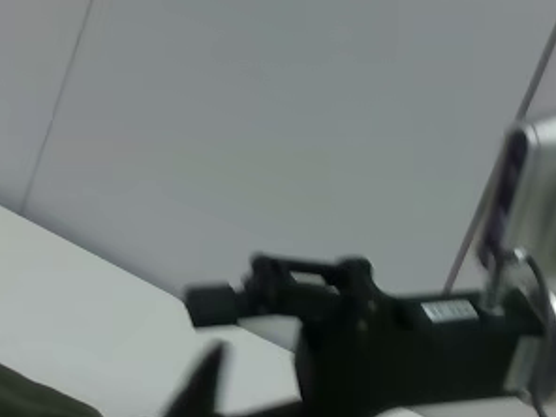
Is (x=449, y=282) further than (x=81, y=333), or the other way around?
(x=449, y=282)

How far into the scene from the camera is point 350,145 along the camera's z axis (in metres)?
0.910

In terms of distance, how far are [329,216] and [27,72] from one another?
0.313m

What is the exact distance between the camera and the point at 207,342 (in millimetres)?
851

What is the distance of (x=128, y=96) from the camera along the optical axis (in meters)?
0.980

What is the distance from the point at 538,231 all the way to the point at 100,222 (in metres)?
0.536

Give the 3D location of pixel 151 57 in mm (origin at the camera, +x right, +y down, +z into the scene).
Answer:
(-108, -129, 972)

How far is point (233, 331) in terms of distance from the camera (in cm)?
91.0

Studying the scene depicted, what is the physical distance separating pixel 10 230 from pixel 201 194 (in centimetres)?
16.5

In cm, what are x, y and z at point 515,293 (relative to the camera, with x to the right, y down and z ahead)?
(10.6, 3.8, 52.8)

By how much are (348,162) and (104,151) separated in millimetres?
221

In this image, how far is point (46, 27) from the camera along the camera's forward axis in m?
1.008

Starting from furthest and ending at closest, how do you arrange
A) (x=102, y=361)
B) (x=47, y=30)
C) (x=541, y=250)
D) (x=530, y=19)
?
1. (x=47, y=30)
2. (x=530, y=19)
3. (x=102, y=361)
4. (x=541, y=250)

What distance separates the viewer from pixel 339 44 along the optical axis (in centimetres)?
91.2

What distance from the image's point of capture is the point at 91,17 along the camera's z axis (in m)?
0.990

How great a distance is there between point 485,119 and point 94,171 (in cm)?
33.7

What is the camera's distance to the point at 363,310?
1.662ft

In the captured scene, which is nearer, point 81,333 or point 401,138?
point 81,333

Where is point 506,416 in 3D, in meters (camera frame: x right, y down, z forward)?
(0.166, 0.153, 0.867)

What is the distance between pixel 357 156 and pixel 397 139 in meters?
0.033

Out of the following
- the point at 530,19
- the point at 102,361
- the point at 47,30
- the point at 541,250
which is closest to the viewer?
the point at 541,250

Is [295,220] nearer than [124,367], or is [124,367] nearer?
[124,367]

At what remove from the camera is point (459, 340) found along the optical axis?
51.1cm
